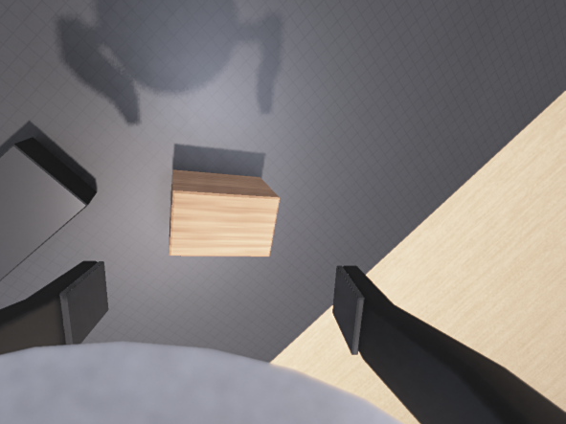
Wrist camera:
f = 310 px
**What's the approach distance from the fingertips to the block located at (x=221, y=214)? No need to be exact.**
Estimated 100 mm.

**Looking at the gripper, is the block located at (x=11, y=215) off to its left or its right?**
My answer: left.

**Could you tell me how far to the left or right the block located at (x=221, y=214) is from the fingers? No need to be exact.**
Just about 9 mm left.

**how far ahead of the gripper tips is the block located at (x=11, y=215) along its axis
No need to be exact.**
Around 94 mm forward.

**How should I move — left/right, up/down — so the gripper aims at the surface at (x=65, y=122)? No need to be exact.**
Shift 121 mm left and 68 mm up.

